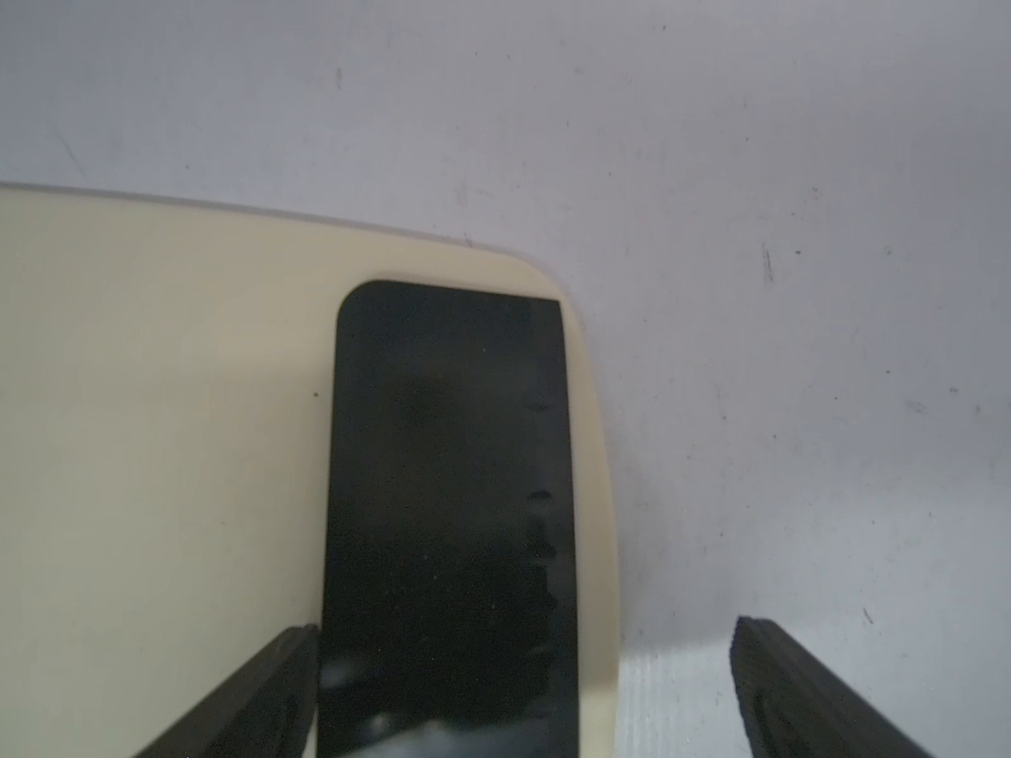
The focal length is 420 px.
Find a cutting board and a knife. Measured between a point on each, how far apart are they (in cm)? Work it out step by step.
Cutting board: pixel (90, 425), depth ≈ 9.7 cm
Knife: pixel (443, 492), depth ≈ 10.1 cm
Difference across the image ≈ 8.2 cm
Depth difference = 10.1 − 9.7 = 0.4 cm
Total distance = √(difference across the image² + depth difference²) = √(8.2² + 0.4²) = 8.2 cm
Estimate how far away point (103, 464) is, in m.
0.097
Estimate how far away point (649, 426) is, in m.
0.121
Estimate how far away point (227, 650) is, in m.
0.100
